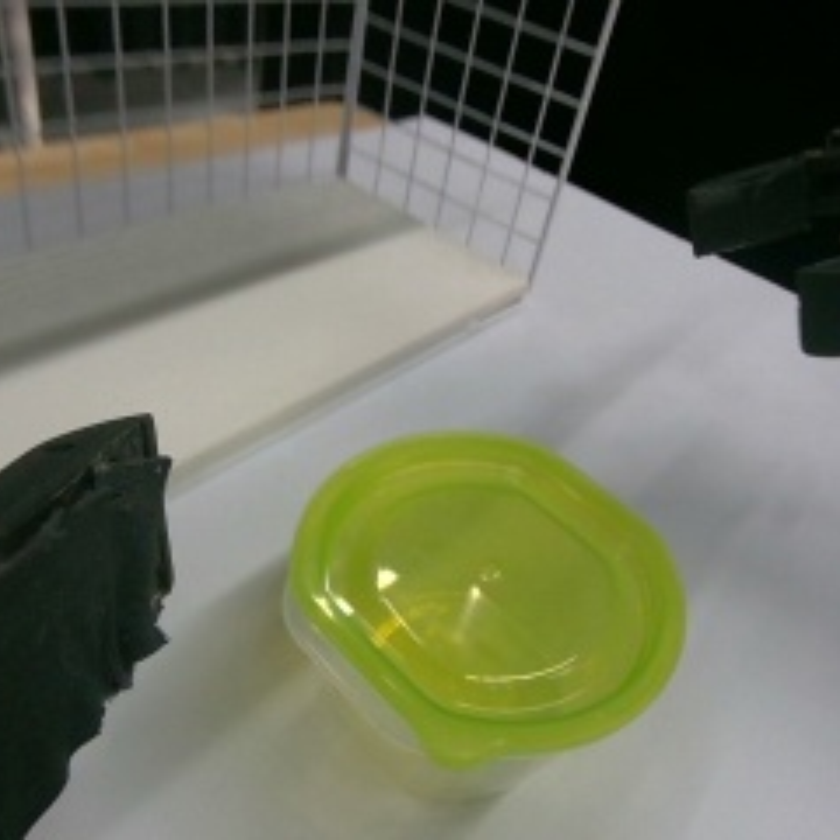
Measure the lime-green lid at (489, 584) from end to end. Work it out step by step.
Real size ≈ 10.0 cm
Endpoints: (370, 451), (615, 725)
Apparent size = √((615 − 370)² + (725 − 451)²) = 368 px
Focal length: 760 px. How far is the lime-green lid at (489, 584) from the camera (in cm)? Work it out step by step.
Distance from the camera = focal length × real size ÷ apparent size = 760 × 10.0 ÷ 368 = 20.7 cm
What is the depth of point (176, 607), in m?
0.24
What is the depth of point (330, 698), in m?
0.23
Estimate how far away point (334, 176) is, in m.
0.49
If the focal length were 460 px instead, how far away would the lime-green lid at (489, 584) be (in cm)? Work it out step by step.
Distance from the camera = focal length × real size ÷ apparent size = 460 × 10.0 ÷ 368 = 12.5 cm
